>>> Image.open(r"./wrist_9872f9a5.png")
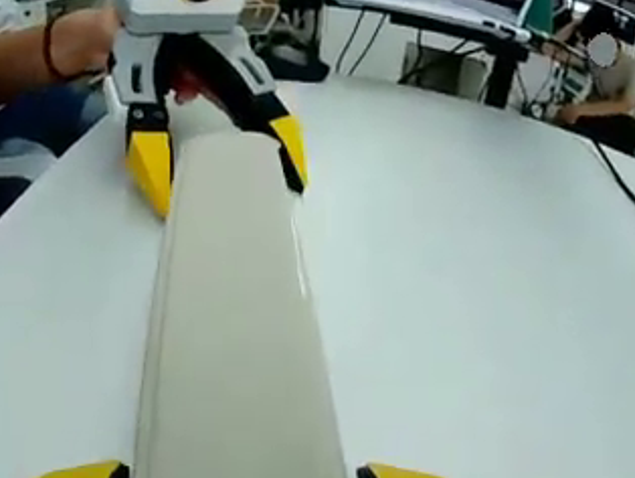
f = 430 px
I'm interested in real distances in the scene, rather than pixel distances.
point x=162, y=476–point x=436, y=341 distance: 136 millimetres.
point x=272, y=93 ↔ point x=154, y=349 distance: 204 millimetres.
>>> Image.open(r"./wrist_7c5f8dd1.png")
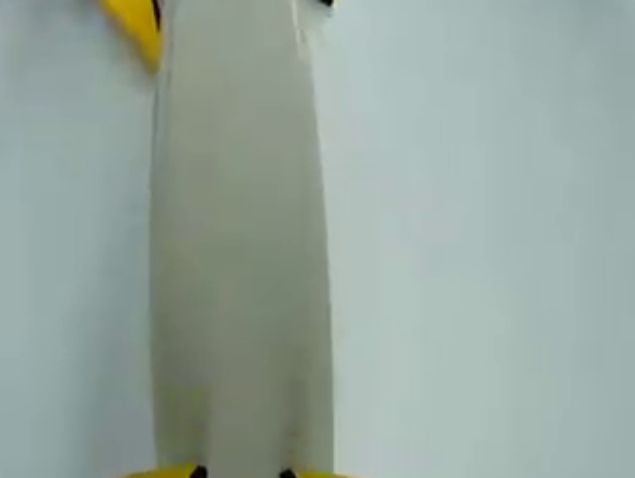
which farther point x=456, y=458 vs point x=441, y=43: Point x=441, y=43.
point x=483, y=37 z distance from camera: 203 millimetres.
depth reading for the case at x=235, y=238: 132 millimetres.
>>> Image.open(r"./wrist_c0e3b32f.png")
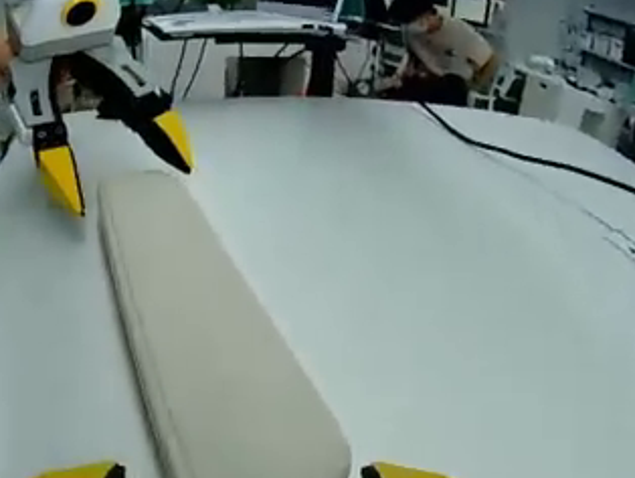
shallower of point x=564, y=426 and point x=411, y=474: Point x=411, y=474.
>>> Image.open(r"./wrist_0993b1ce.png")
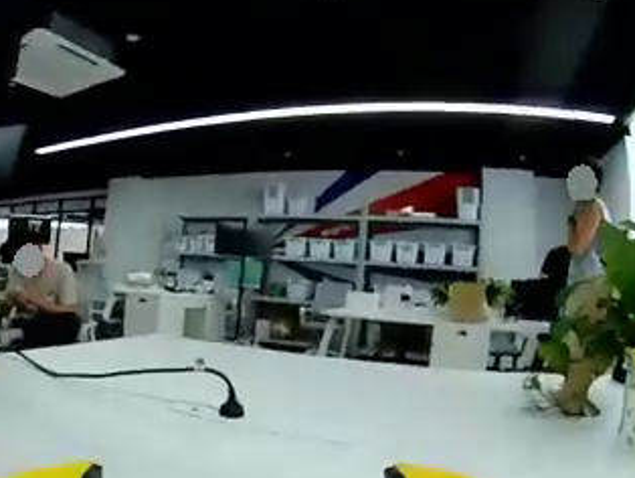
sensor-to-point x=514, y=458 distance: 436 millimetres.
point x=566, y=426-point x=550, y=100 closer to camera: Point x=566, y=426.
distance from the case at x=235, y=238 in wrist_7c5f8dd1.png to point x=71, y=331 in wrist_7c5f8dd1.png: 76 millimetres.
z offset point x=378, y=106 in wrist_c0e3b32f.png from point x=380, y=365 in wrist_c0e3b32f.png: 475 millimetres.
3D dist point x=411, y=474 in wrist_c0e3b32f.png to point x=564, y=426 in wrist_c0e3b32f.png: 126 millimetres.
